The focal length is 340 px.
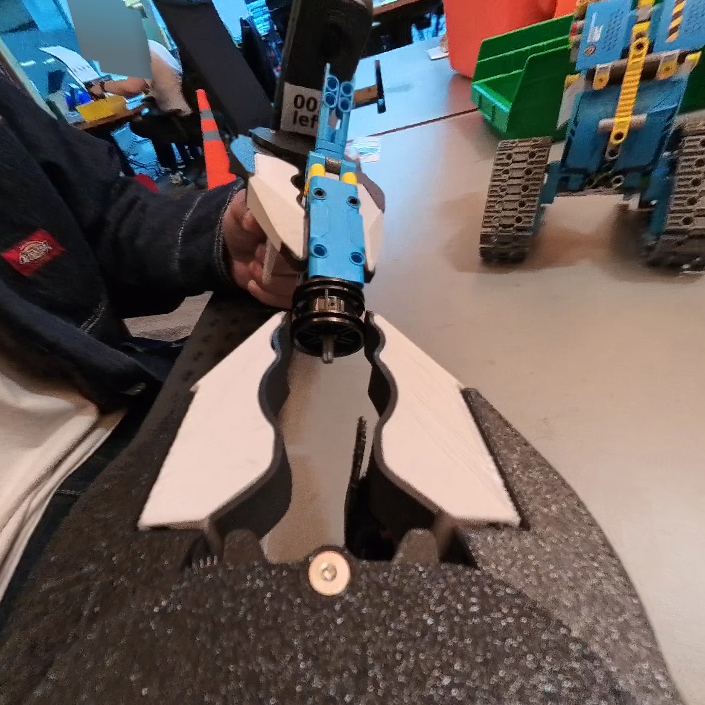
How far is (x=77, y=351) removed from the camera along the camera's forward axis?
27.2cm

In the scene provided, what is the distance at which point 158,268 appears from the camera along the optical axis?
358mm

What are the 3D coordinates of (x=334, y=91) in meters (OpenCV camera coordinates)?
(-0.010, -0.132, 0.174)

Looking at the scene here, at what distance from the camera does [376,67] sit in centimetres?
125.9

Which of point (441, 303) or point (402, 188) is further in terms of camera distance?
point (402, 188)

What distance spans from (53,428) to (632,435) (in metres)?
0.432

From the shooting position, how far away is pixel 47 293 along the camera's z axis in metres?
0.297

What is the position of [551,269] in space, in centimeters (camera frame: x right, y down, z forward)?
(16.5, -6.9, 29.8)

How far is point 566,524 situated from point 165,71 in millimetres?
3639

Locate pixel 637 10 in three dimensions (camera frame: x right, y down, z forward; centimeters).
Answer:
(18.1, -21.8, 23.2)

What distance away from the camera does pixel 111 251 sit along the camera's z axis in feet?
1.212

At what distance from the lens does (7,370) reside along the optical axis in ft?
0.874

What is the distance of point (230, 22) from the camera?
14.572ft

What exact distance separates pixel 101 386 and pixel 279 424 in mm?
183

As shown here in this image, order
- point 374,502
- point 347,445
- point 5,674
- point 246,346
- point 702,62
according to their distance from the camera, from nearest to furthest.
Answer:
point 5,674, point 374,502, point 246,346, point 347,445, point 702,62

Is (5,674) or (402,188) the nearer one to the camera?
(5,674)

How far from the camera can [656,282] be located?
265 mm

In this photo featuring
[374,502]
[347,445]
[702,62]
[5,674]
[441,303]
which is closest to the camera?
[5,674]

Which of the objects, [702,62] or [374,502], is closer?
[374,502]

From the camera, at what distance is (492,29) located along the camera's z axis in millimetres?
617

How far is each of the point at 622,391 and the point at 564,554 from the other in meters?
0.193

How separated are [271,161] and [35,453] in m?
0.310

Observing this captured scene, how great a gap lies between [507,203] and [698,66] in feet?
1.166
